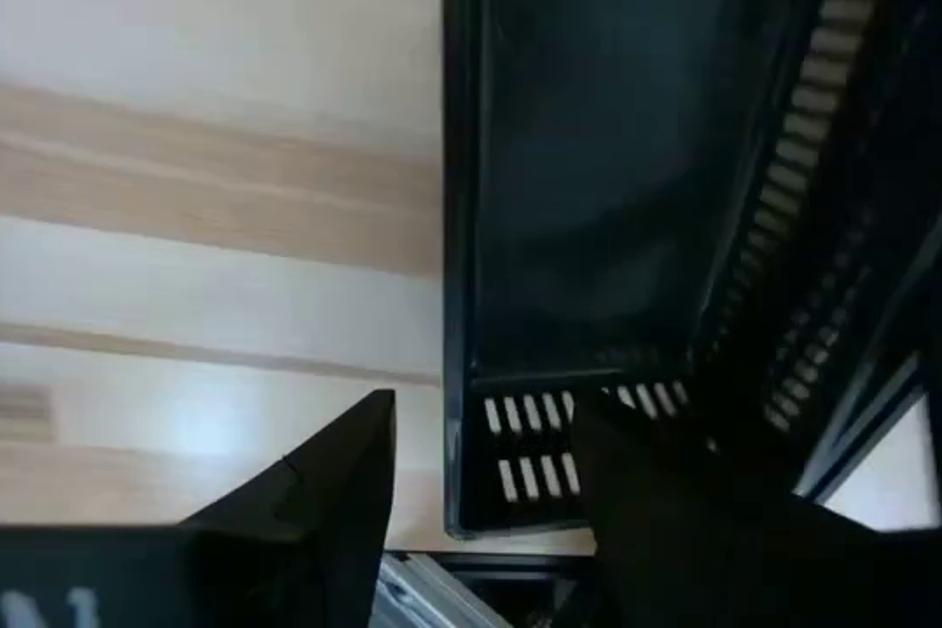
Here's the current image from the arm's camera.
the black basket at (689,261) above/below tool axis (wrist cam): up 0.004 m
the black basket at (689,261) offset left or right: right 0.081 m
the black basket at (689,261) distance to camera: 0.198 m
